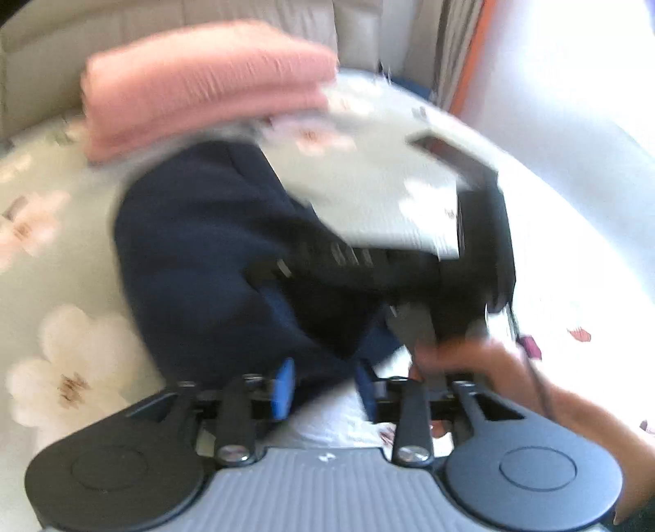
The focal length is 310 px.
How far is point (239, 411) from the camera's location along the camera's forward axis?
0.078 m

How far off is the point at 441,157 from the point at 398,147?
0.116m

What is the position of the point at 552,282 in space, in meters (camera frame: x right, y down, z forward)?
(0.395, -0.013, 0.442)

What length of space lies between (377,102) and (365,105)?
0.074 metres

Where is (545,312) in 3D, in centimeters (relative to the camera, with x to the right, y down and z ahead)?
(33.4, 3.4, 39.1)

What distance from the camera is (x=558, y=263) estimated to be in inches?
19.11

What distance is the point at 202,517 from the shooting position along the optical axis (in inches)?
1.60

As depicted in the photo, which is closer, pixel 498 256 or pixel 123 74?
pixel 498 256

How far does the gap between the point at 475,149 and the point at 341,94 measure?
462 millimetres

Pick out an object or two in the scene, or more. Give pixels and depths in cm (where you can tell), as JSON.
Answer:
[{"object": "folded pink blanket", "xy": [204, 90], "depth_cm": 51.7}, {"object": "navy garment", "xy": [196, 254]}, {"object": "bed", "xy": [53, 254]}]

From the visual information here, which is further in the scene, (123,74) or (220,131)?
(220,131)

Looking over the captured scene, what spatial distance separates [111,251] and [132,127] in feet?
1.036

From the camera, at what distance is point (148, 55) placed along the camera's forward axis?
0.474 metres

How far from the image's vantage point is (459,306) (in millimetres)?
171

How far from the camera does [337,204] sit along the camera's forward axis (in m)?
0.479

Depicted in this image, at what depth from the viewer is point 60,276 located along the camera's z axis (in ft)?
1.024

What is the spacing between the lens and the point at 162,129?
529 mm

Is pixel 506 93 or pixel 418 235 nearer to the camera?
pixel 418 235
